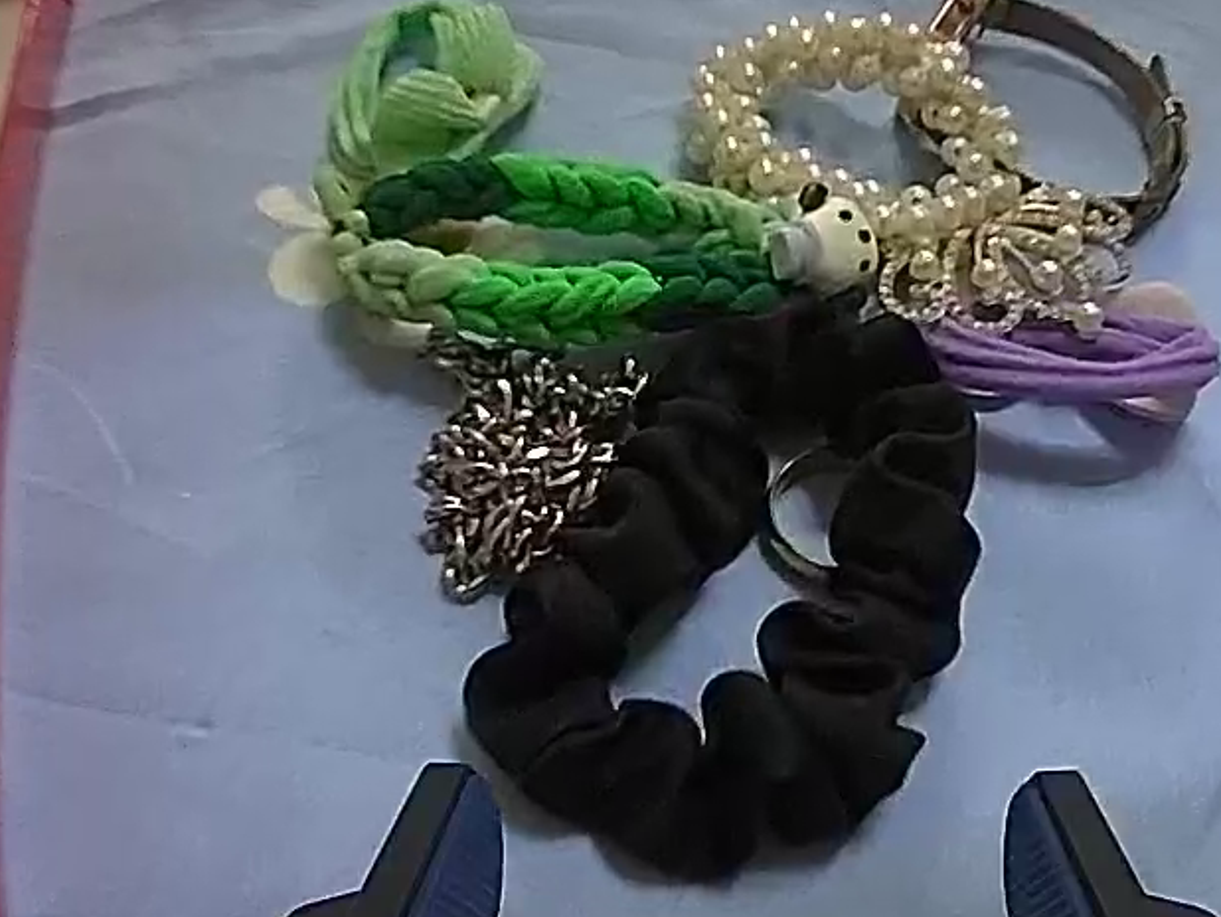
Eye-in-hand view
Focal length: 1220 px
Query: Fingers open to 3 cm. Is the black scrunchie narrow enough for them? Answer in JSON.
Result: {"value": false}
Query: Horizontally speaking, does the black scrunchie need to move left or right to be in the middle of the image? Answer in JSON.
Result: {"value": "left"}
